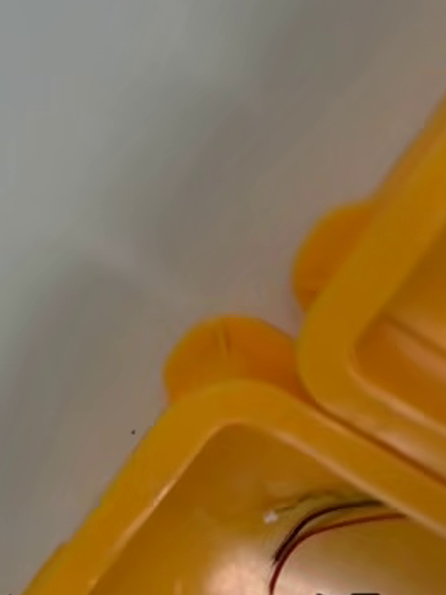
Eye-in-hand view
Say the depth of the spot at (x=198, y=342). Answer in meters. 0.256 meters
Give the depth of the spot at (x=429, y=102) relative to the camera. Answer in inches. 9.1 inches
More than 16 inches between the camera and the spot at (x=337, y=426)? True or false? False
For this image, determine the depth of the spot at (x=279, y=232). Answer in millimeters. 245 millimeters
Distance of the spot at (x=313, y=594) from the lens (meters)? 0.307 meters
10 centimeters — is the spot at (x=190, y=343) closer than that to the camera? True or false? False
